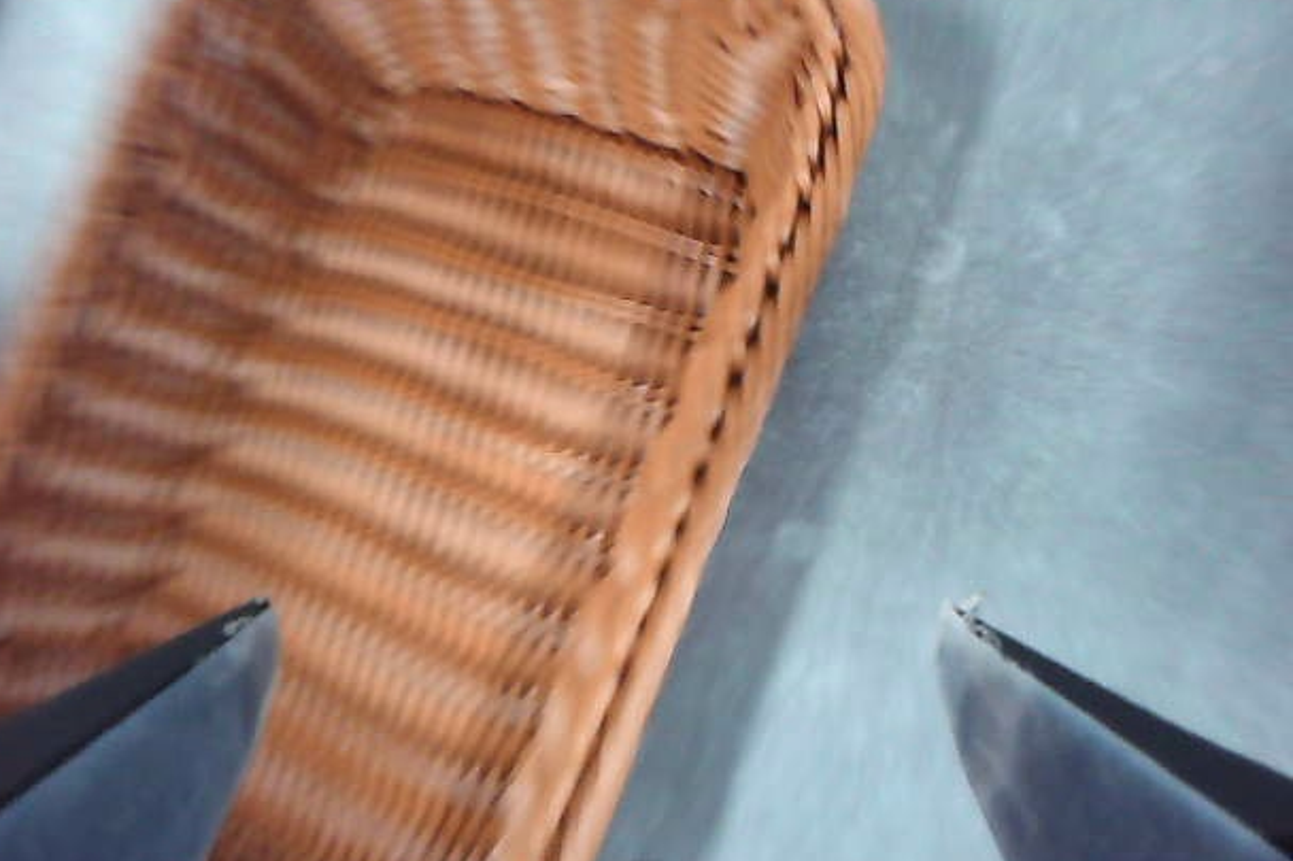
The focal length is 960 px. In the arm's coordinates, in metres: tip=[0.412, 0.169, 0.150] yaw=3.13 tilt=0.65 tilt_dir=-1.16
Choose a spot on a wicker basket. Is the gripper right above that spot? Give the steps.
Wicker basket: pixel (411, 336)
Going straight down, the gripper lands at: (762, 638)
Offset right in the picture ≈ -0.101 m
Offset up in the picture ≈ 0.086 m
Picture right, in the arm's axes = (cos(yaw), sin(yaw)) = (cos(3.13), sin(3.13)) = (-1.000, 0.012)
Picture up, in the arm's axes = (-sin(yaw), cos(yaw)) = (-0.012, -1.000)
Move = offset right · picture right + offset up · picture up = -0.101 · (-1.000, 0.012) + 0.086 · (-0.012, -1.000) = (0.100, -0.087) m
Target = tip + move = (0.412, 0.169) + (0.100, -0.087) = (0.512, 0.082) m
Distance to move = √(0.100² + (-0.087)²) = 0.133 m
Lined up (within 0.02 m)? 0.133 ≥ 0.02, so no
